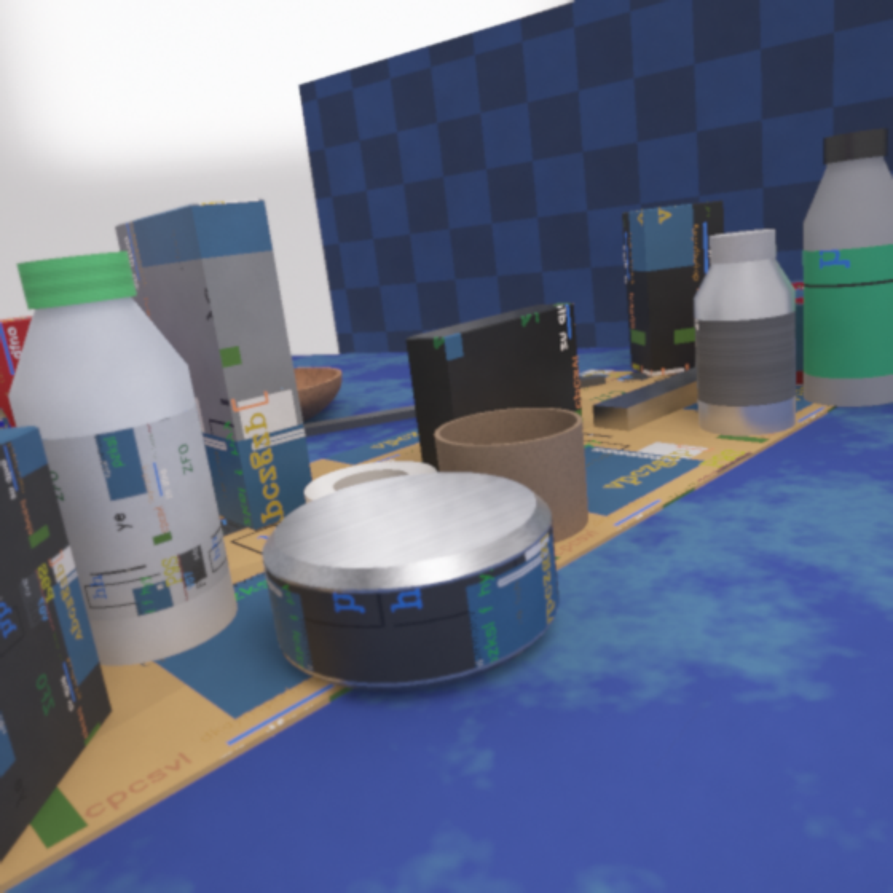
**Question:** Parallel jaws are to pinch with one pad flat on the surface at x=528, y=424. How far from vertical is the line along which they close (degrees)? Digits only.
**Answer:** 90

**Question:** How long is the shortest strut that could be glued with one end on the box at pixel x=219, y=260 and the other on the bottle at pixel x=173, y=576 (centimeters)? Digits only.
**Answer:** 6

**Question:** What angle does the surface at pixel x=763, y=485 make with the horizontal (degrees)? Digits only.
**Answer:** 0

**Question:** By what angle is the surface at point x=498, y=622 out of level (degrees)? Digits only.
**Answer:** 90

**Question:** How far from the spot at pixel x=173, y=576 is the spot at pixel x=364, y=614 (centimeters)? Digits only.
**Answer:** 7

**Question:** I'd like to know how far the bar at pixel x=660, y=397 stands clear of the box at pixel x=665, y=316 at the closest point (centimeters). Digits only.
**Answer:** 5

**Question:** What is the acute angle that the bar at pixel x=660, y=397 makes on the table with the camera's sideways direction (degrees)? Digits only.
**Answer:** 43

